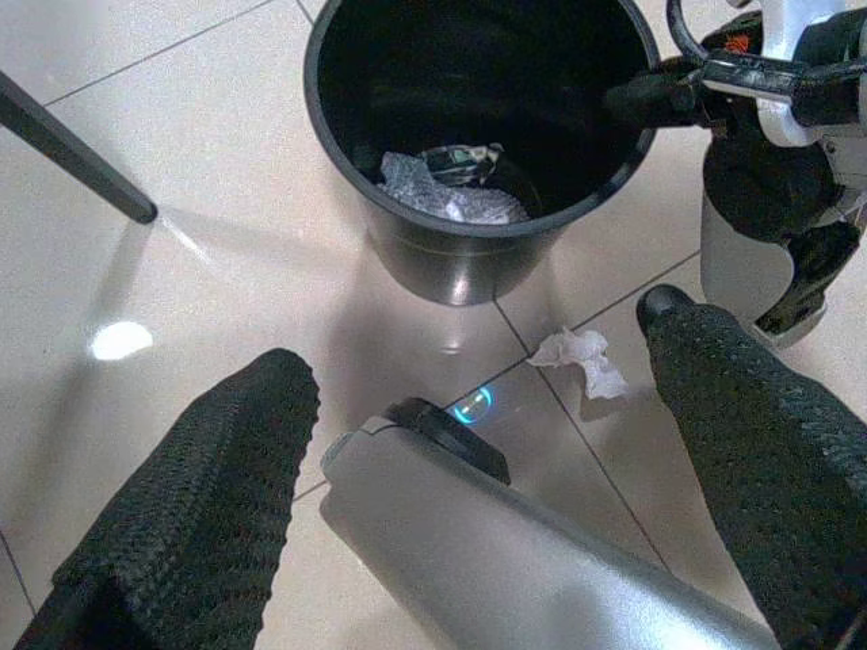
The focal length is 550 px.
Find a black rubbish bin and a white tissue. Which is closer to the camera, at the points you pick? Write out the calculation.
Black rubbish bin: at (431, 80), depth ~ 52.9 cm
White tissue: at (564, 348), depth ~ 58.9 cm
Comparison: 52.9 < 58.9
Closer to the camera: black rubbish bin
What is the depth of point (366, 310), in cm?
59.4
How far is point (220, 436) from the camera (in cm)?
6.9
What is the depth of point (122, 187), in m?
0.551
